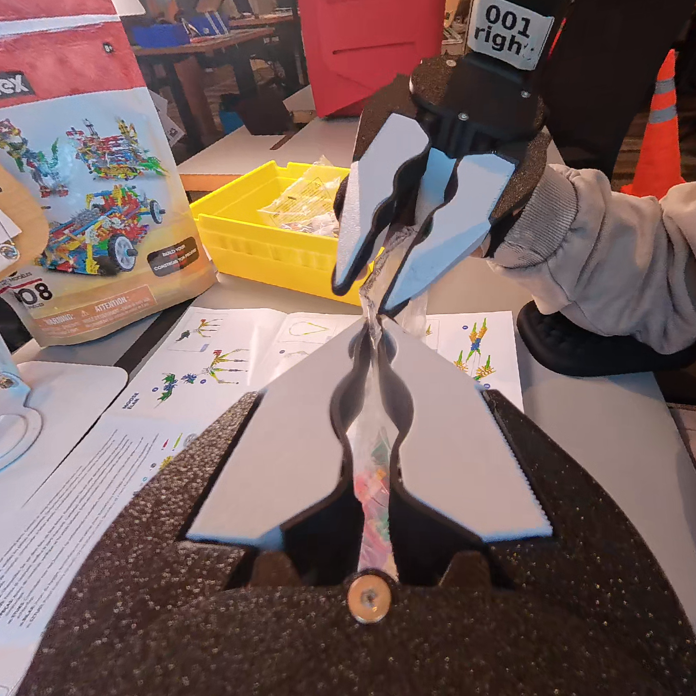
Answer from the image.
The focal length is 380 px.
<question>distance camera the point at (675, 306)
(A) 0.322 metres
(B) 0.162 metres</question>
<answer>A</answer>
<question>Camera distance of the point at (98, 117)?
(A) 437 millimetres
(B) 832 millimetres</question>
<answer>A</answer>
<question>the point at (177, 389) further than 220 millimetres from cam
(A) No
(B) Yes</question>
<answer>B</answer>
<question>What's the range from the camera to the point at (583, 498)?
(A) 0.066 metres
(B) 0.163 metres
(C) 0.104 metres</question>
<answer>A</answer>
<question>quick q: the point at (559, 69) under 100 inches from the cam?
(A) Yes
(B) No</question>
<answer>A</answer>
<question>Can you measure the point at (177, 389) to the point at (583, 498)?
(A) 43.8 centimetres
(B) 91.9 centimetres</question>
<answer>A</answer>
